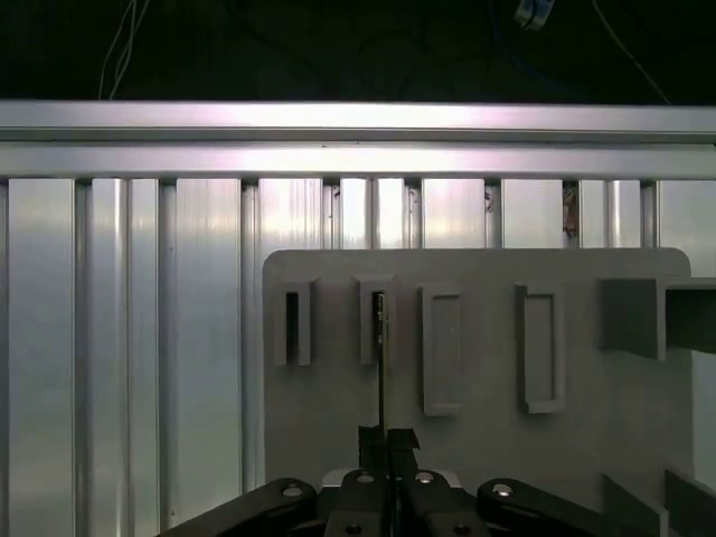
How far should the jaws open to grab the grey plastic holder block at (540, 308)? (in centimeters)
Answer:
2.1 cm
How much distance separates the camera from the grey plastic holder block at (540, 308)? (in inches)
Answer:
8.0 in
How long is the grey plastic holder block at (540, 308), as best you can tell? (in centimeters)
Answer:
5.9 cm
